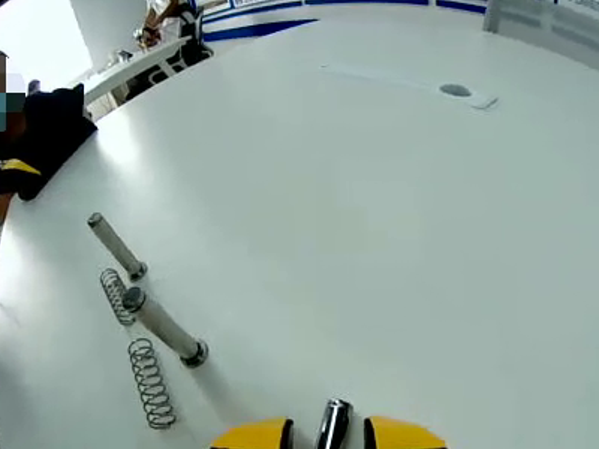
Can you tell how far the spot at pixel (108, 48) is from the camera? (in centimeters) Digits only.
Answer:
318.7
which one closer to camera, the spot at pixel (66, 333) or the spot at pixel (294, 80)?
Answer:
spot at pixel (66, 333)
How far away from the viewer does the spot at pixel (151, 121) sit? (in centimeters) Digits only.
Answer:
45.9
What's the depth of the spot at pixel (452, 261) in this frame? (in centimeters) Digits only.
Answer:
16.2
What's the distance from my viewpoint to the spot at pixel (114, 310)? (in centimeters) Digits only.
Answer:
18.4
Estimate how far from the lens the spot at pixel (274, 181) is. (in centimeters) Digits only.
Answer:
24.8
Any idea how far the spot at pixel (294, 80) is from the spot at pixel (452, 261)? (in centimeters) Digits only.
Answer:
37.1
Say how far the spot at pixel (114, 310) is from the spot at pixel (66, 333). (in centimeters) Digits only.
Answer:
5.9
